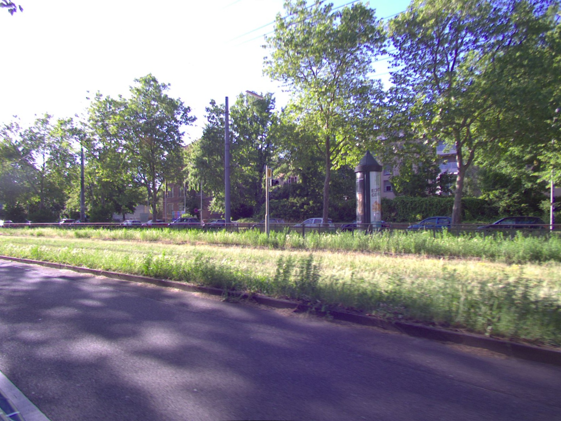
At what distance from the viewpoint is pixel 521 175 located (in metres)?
34.3

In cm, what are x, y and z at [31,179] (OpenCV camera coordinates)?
(-4133, -503, 5579)

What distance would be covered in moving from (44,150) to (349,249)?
57.2 m

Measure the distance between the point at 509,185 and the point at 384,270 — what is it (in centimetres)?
3507

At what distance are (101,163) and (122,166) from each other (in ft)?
13.9

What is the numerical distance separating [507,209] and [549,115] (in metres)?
19.0

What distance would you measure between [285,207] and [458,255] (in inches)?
1378

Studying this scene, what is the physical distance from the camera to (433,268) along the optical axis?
788 centimetres

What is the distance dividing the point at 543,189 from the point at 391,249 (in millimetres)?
32046

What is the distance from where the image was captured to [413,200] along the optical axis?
37.9 meters

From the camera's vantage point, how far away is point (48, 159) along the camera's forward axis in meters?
55.5

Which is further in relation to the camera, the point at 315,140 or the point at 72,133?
the point at 72,133

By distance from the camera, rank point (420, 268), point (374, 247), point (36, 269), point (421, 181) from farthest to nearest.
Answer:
point (421, 181), point (374, 247), point (36, 269), point (420, 268)

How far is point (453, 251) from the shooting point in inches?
414

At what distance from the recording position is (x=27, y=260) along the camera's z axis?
10739mm

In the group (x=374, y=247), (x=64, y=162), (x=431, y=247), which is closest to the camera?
(x=431, y=247)

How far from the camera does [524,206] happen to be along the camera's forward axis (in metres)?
33.7

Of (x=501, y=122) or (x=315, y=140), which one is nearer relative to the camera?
(x=501, y=122)

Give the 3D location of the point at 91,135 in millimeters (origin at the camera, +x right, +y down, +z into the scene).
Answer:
(-22250, -8502, 39941)

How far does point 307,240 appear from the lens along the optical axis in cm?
1355

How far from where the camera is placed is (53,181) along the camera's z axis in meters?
53.8

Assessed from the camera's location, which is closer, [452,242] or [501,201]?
[452,242]

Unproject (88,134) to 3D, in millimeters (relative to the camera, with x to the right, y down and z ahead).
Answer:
(-22828, -8766, 40398)
